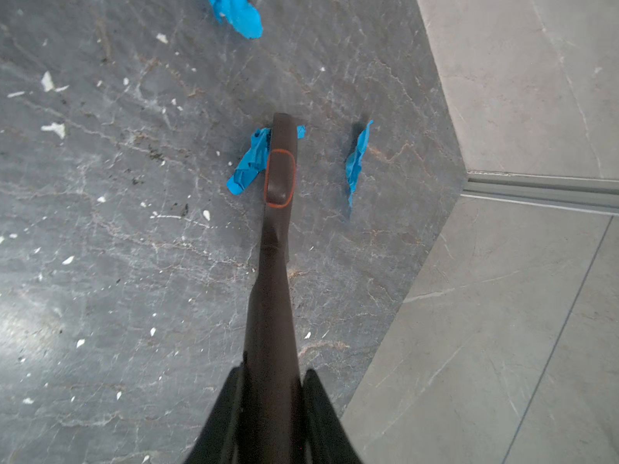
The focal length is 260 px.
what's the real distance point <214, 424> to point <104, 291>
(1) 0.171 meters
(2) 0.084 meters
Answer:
1
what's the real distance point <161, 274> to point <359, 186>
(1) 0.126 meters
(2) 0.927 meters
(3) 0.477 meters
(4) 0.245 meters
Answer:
4
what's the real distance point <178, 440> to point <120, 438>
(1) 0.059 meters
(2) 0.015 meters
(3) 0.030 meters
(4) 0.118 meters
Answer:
1
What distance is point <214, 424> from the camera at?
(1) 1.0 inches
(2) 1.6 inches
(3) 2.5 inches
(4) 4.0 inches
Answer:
3
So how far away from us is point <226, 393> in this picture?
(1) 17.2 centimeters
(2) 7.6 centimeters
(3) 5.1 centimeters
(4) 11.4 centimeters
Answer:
2
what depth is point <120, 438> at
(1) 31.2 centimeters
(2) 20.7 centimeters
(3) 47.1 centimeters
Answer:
2
